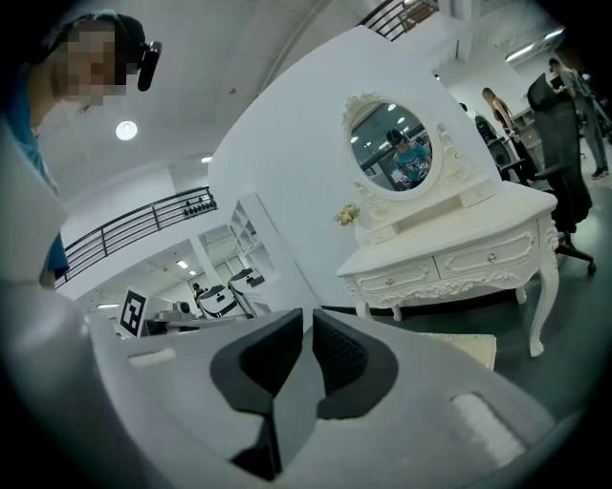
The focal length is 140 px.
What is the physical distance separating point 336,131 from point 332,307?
5.834ft

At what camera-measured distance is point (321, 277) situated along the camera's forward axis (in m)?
1.588

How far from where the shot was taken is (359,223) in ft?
3.139

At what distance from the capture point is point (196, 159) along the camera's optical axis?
144.72 inches

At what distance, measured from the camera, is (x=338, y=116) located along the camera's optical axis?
767 millimetres

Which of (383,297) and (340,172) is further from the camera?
(340,172)

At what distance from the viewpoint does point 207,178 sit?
3.020m

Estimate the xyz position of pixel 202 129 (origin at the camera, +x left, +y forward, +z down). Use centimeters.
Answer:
(327.5, 328.4, -350.8)

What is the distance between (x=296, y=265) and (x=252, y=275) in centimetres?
107.1

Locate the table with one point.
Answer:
(449, 253)

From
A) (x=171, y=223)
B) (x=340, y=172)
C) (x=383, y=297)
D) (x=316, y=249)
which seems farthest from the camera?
(x=171, y=223)

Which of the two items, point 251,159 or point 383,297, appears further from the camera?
point 251,159

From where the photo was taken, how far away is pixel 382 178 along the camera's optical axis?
79.0 cm

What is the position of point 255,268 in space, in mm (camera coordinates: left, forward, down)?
(827, 2272, 463)

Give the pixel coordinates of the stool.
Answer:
(473,346)

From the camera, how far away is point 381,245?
75.8 centimetres

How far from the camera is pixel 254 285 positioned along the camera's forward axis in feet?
6.894

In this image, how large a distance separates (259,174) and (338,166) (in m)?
1.045

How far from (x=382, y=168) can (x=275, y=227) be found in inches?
53.61
